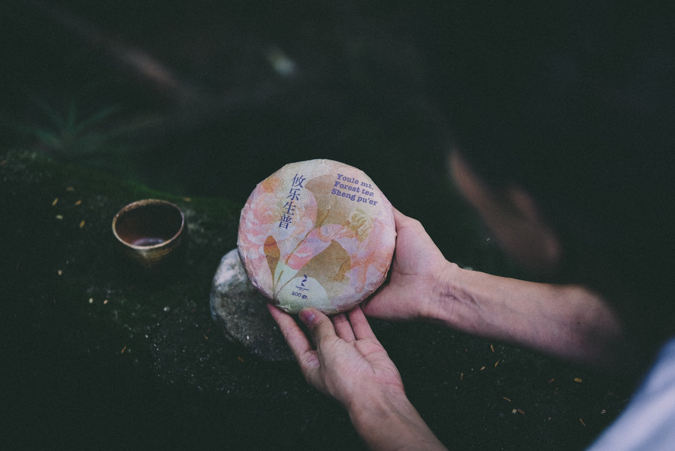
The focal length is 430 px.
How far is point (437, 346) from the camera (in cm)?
47.5
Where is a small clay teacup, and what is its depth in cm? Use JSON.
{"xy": [150, 231], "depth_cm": 49.3}
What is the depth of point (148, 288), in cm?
48.4
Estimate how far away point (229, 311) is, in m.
0.46
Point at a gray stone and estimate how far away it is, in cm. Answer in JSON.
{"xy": [245, 311], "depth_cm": 46.3}
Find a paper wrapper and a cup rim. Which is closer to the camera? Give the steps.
Paper wrapper: pixel (316, 236), depth ~ 42.0 cm
Cup rim: pixel (142, 204), depth ~ 47.0 cm
Depths: 42.0 < 47.0
Answer: paper wrapper
